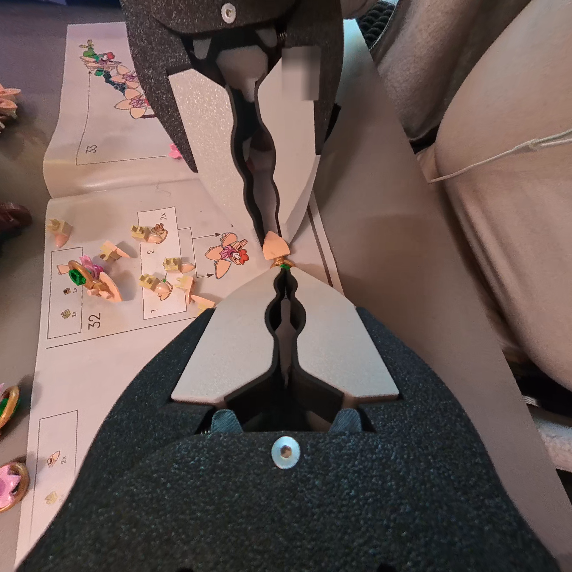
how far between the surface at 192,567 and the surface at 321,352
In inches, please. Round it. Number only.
2
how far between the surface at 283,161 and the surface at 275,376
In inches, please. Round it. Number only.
4
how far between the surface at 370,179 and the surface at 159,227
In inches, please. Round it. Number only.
6
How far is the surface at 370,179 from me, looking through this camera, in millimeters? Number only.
185
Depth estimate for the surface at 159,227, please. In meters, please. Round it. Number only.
0.16
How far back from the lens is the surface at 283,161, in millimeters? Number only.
125
